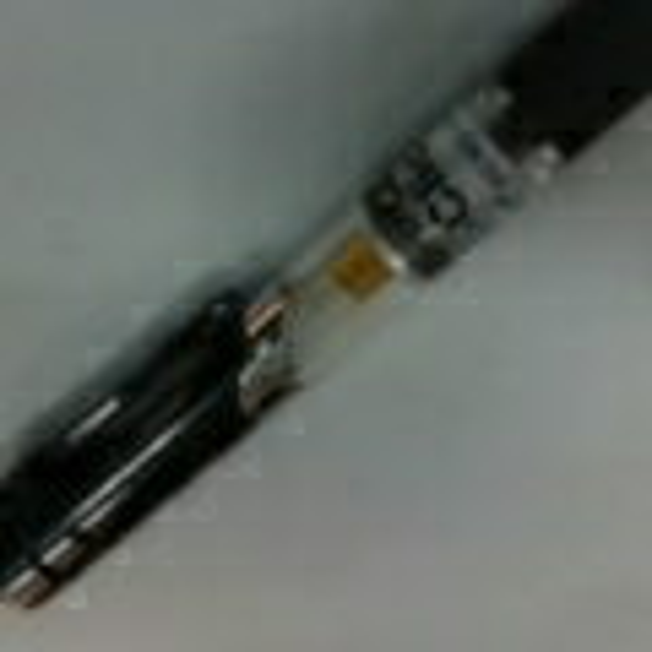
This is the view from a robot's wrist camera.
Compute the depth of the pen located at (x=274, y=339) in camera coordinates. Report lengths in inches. 3.7 inches
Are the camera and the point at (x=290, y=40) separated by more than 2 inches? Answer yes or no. yes
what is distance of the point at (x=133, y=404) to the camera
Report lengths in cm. 10.0 centimeters
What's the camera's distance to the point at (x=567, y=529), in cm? 11.2 centimeters
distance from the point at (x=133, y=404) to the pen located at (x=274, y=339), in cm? 2.0 centimeters
